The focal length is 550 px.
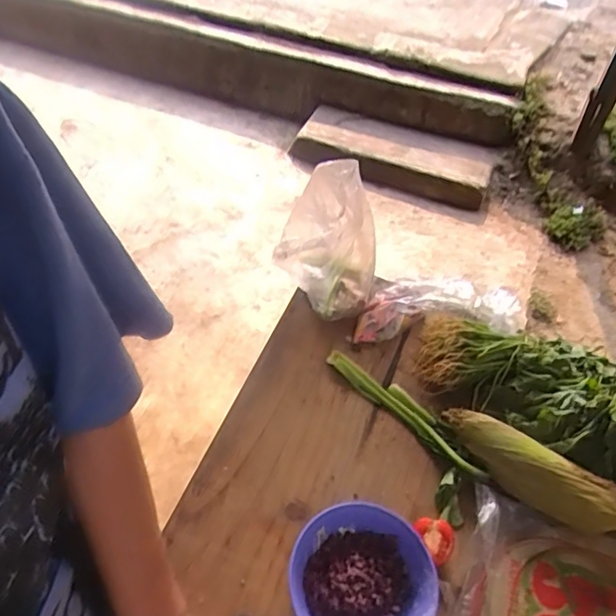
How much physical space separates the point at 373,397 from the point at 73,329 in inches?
19.43

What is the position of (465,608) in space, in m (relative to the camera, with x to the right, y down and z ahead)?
(0.170, 0.322, 0.590)

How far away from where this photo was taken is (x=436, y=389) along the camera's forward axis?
0.758m

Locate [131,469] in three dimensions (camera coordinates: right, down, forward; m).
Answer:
(-0.139, 0.128, 0.435)

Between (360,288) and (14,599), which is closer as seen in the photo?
(14,599)

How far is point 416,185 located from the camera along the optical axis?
2693mm

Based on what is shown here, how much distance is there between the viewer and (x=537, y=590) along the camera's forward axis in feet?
2.022

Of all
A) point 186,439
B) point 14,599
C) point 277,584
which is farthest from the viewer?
point 186,439

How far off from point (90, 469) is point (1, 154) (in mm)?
252

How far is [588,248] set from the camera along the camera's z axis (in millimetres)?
2597

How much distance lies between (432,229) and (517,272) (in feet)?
1.336

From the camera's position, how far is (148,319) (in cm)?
40.7

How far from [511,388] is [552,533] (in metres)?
0.185

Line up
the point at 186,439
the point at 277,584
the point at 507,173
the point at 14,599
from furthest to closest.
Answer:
the point at 507,173, the point at 186,439, the point at 277,584, the point at 14,599

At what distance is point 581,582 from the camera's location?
0.629 metres

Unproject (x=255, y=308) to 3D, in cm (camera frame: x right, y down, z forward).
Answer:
(-18.5, 0.1, 193.2)

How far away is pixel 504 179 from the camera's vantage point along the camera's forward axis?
2.526 meters

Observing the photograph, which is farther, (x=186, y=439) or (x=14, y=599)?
(x=186, y=439)

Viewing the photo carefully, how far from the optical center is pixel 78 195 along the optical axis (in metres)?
0.327

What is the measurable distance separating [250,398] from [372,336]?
19.9cm

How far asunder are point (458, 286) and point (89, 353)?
1.767 ft

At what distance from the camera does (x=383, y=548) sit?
1.952ft

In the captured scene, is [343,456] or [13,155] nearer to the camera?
[13,155]
